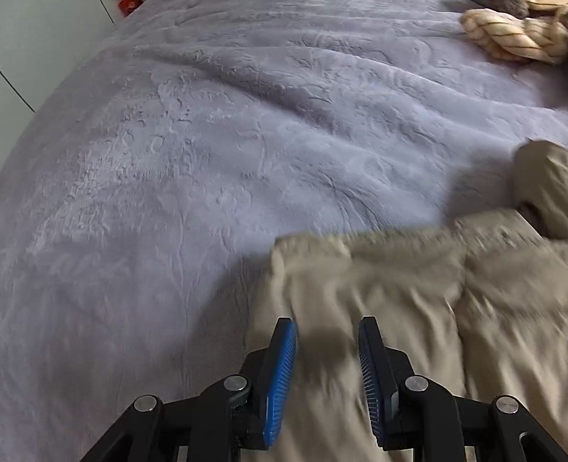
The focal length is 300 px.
The range from the camera to the point at (167, 300) is 8.9 inches.
Relative to the camera, the point at (307, 175) sits at a depth of 9.8 inches.
The point at (329, 271) has a depth from the camera of 6.3 inches.
The point at (326, 343) and the point at (439, 94) sit about 10.9 inches from each other.
